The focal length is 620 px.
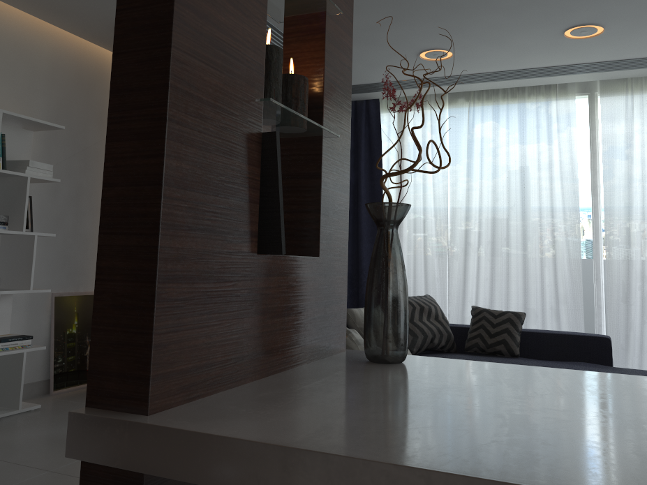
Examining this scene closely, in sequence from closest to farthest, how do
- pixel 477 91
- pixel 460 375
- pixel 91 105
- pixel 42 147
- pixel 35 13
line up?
pixel 460 375
pixel 35 13
pixel 42 147
pixel 91 105
pixel 477 91

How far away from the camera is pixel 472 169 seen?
5.54 m

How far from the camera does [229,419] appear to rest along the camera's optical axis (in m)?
0.84

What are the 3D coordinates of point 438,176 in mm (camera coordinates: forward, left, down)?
(5720, -1072, -611)

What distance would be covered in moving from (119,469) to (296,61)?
849 mm

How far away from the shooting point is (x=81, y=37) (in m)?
4.37

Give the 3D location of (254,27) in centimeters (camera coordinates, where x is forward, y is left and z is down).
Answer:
(107, 12, -38)

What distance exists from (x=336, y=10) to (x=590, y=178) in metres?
4.51

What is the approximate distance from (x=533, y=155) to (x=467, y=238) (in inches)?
36.5

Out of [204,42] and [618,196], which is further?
[618,196]

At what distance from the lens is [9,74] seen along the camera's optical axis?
3987 millimetres

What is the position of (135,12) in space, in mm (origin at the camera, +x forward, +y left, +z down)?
(883, 280, -340)

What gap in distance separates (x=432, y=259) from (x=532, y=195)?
3.45 ft

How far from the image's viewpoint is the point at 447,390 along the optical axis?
42.2 inches

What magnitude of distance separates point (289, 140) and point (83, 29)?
11.5 ft

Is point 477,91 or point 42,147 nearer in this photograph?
point 42,147

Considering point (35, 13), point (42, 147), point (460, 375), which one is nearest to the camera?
point (460, 375)

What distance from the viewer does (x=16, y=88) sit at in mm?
4042

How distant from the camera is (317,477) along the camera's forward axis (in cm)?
71

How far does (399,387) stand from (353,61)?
159 inches

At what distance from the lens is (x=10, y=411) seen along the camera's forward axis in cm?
380

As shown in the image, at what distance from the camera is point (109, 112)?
2.93 ft

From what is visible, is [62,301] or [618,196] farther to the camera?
[618,196]
